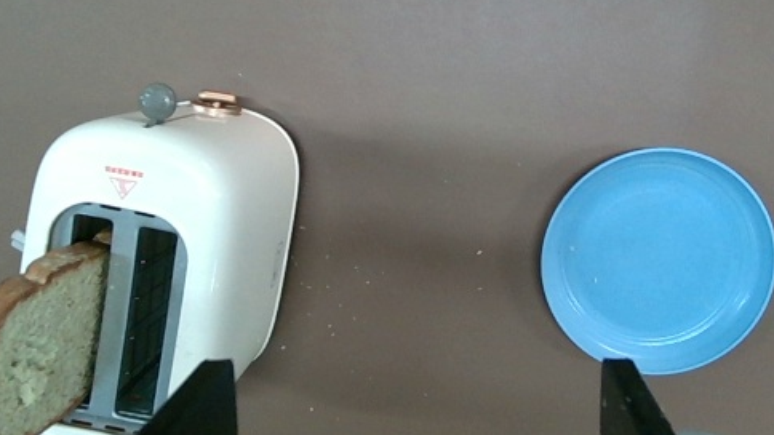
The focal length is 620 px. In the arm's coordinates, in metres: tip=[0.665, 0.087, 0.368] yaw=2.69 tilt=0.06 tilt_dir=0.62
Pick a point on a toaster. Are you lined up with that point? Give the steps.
Toaster: pixel (192, 187)
Spot straight below the gripper: (460, 148)
Offset right in the image ~ -0.158 m
Offset up in the image ~ 0.005 m (measured in the arm's xy plane; from this camera angle, the point appears below the landing spot)
Image right, in the arm's axes = (cos(yaw), sin(yaw)) = (cos(2.69), sin(2.69)) = (-0.900, 0.436)
Image up, in the arm's axes = (-sin(yaw), cos(yaw)) = (-0.436, -0.900)
Move = offset right * image right + offset up * image up = -0.158 * (-0.900, 0.436) + 0.005 * (-0.436, -0.900) = (0.140, -0.073) m
Target = tip + move = (0.665, 0.087) + (0.140, -0.073) = (0.805, 0.014) m
Length of the move = sqrt(0.140**2 + (-0.073)**2) = 0.158 m
Lined up (within 0.02 m)? 0.158 >= 0.02, so no
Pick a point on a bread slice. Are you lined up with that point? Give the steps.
Bread slice: pixel (23, 370)
Spot straight below the gripper: (460, 148)
Offset right in the image ~ -0.238 m
Offset up in the image ~ -0.087 m
Image right, in the arm's axes = (cos(yaw), sin(yaw)) = (cos(2.69), sin(2.69)) = (-0.900, 0.436)
Image up, in the arm's axes = (-sin(yaw), cos(yaw)) = (-0.436, -0.900)
Move = offset right * image right + offset up * image up = -0.238 * (-0.900, 0.436) + (-0.087) * (-0.436, -0.900) = (0.252, -0.025) m
Target = tip + move = (0.665, 0.087) + (0.252, -0.025) = (0.917, 0.062) m
Length of the move = sqrt(0.252**2 + (-0.025)**2) = 0.253 m
Lined up (within 0.02 m)? 0.253 >= 0.02, so no
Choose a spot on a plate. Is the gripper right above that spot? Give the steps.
Plate: pixel (658, 266)
Spot straight below the gripper: (460, 148)
Offset right in the image ~ 0.170 m
Offset up in the image ~ -0.106 m
Image right, in the arm's axes = (cos(yaw), sin(yaw)) = (cos(2.69), sin(2.69)) = (-0.900, 0.436)
Image up, in the arm's axes = (-sin(yaw), cos(yaw)) = (-0.436, -0.900)
Move = offset right * image right + offset up * image up = 0.170 * (-0.900, 0.436) + (-0.106) * (-0.436, -0.900) = (-0.107, 0.170) m
Target = tip + move = (0.665, 0.087) + (-0.107, 0.170) = (0.558, 0.257) m
Length of the move = sqrt((-0.107)**2 + 0.170**2) = 0.201 m
Lined up (within 0.02 m)? 0.201 >= 0.02, so no
